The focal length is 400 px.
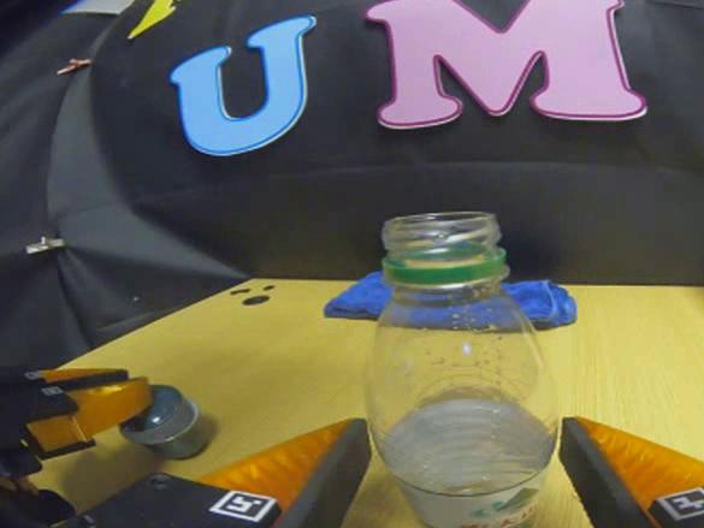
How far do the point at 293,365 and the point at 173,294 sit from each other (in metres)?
0.68

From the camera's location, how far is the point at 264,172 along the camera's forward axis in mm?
728

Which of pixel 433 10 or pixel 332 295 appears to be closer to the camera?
pixel 433 10

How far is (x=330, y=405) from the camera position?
1.263 ft

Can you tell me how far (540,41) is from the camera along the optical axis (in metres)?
0.41

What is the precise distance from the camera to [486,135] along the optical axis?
20.40 inches

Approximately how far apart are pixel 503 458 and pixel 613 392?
0.27 m

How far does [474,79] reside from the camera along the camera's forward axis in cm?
48.4

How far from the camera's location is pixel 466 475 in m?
0.11

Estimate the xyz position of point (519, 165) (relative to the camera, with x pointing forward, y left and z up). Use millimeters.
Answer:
(521, -240, 173)

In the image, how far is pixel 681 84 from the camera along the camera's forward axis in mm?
338

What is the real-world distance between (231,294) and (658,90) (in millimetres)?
962

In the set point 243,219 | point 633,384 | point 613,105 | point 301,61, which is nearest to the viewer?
point 633,384

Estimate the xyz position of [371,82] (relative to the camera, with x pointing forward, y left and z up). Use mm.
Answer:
(554, -11, 325)

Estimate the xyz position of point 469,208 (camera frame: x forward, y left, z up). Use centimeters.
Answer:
(59.7, -18.7, 10.4)

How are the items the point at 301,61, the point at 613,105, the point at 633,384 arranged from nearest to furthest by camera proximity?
the point at 633,384 → the point at 613,105 → the point at 301,61

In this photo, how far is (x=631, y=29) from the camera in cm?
33.8

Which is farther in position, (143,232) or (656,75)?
(143,232)

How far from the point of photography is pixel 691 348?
12.14 inches

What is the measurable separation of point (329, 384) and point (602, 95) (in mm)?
564

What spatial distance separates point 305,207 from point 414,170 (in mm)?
237

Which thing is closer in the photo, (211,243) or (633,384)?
(633,384)

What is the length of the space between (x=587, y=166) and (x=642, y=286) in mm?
266
